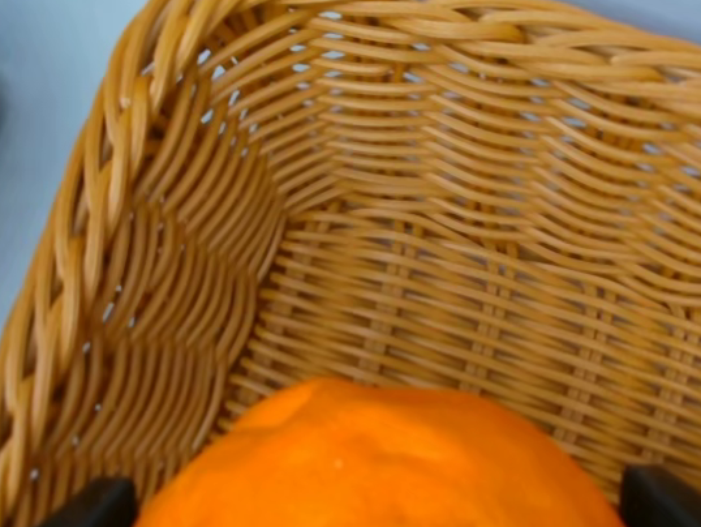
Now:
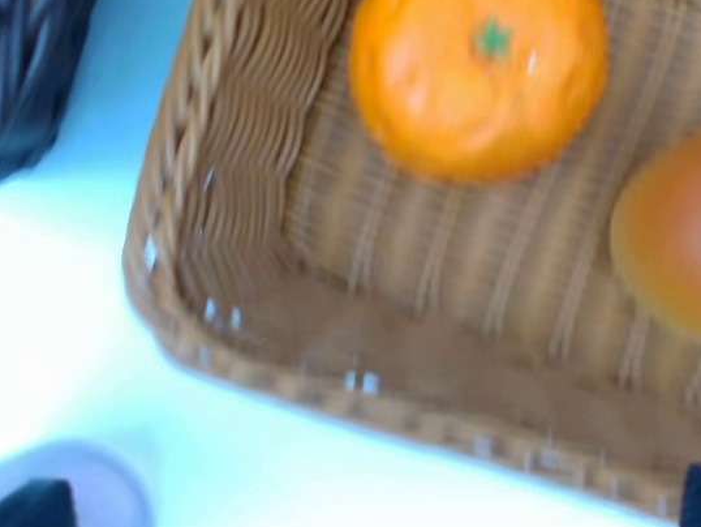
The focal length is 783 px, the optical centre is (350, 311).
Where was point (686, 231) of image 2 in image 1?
out of view
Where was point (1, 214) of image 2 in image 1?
out of view
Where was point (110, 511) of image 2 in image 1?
out of view
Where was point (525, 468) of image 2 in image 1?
out of view
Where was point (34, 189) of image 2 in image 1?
out of view
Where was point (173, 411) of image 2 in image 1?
out of view
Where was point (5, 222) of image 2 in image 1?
out of view
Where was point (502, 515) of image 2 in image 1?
out of view
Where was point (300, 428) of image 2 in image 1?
out of view
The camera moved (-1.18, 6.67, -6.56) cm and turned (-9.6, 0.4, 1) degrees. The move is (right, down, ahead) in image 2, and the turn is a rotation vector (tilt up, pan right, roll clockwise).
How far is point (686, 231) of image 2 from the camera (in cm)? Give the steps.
In image 1: out of view, so can't triangulate
Depth ≈ 24.0 cm
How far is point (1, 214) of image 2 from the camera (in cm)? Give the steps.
In image 1: out of view, so can't triangulate
Depth ≈ 28.3 cm
